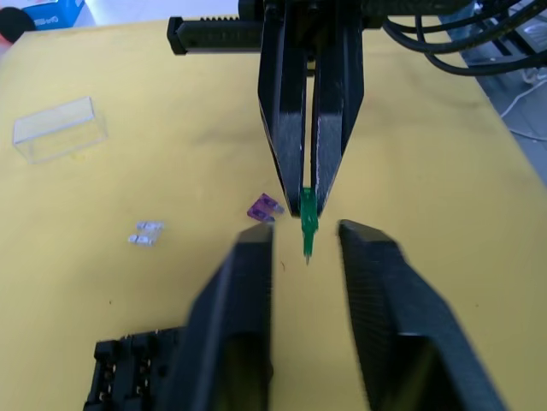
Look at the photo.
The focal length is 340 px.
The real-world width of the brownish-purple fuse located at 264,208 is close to 2 centimeters.
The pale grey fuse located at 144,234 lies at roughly 22 centimeters from the camera.
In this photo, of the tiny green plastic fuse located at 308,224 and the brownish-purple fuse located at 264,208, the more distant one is the brownish-purple fuse.
